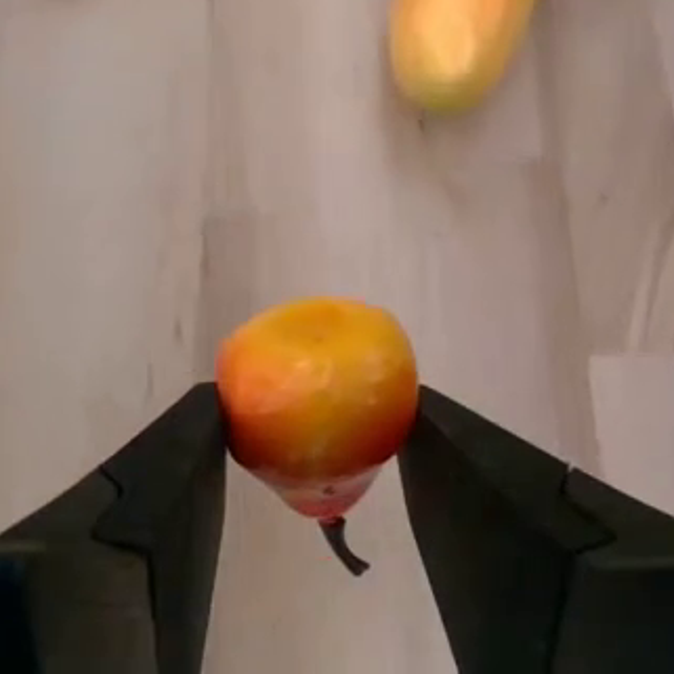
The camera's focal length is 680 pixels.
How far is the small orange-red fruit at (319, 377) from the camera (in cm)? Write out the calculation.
True size ≈ 2.9 cm
Edges: (281, 497), (344, 299)
Size in the image = sqrt((344 - 281)^2 + (497 - 299)^2) = 208 px
Depth = focal length * true size / size in the image = 680 * 2.9 / 208 = 9.5 cm
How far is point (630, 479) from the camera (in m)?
0.232
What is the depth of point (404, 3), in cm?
24.3
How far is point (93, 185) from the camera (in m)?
0.273
